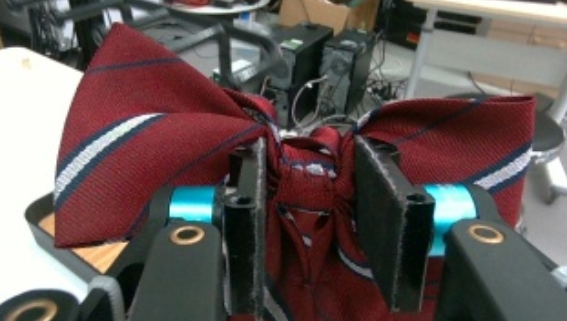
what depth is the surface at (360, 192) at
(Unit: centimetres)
Close to 9.4 cm.
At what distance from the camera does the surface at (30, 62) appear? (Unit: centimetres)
Roughly 63.9 cm.
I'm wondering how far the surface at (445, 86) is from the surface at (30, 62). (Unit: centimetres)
The distance is about 209.1 cm.
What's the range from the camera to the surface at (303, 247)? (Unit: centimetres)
The depth is 9.6 cm.
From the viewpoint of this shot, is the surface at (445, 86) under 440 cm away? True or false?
true
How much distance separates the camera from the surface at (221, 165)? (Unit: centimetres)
It's 9.7 cm away.
